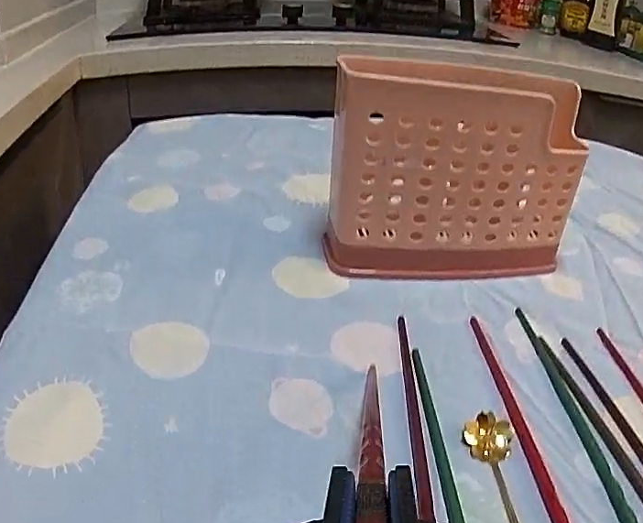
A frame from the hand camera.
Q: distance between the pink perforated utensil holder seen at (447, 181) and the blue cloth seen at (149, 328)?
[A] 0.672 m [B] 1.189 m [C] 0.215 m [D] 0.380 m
C

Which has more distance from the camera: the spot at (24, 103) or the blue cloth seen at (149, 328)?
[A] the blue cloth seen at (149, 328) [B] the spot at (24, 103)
B

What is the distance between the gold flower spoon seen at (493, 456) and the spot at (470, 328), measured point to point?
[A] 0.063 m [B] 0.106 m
B

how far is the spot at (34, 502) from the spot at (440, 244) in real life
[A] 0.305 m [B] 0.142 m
A

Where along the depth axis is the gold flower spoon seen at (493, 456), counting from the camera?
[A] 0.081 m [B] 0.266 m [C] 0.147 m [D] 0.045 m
B

